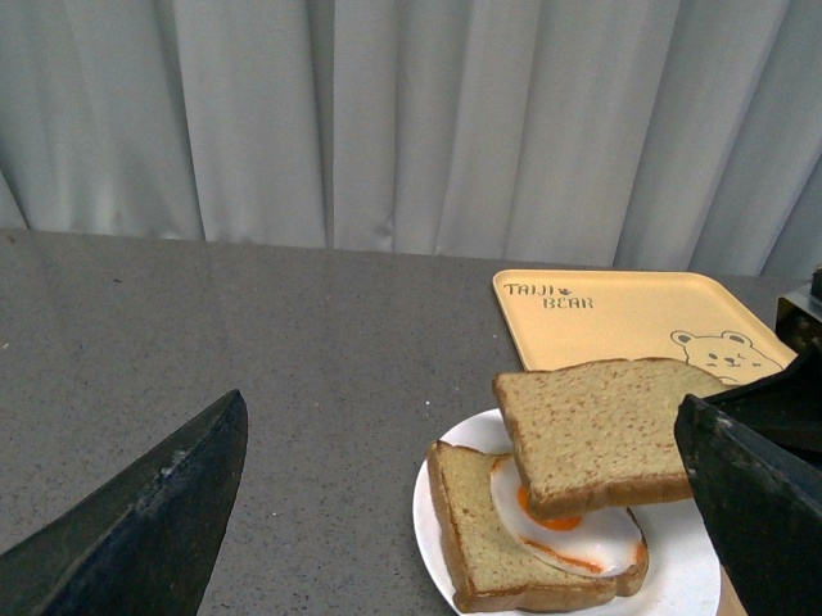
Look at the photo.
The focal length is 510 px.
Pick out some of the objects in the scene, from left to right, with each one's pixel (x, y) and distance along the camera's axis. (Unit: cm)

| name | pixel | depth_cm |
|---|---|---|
| fried egg | [601, 543] | 31.7 |
| gray curtain | [623, 134] | 62.6 |

